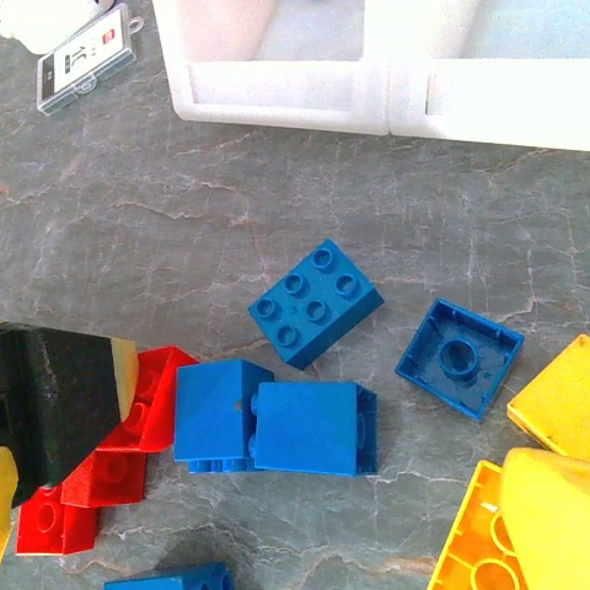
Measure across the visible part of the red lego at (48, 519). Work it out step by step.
Physical size ≈ 3.6 cm
Endpoints: (19, 519), (97, 521)
Size in the image = √((97 - 19)² + (521 - 519)²) = 78 px
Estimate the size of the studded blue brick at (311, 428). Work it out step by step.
Physical size ≈ 4.7 cm
Endpoints: (258, 428), (375, 428)
Size in the image = 375 - 258 = 117 px
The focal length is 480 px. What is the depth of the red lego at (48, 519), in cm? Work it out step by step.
Depth = focal length × physical size / size in the image = 480 × 3.6 / 78 = 22.2 cm
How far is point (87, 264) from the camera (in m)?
0.299
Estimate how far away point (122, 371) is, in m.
0.194
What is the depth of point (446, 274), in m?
0.199
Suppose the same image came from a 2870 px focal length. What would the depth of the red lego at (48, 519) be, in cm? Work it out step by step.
Depth = focal length × physical size / size in the image = 2870 × 3.6 / 78 = 132.5 cm
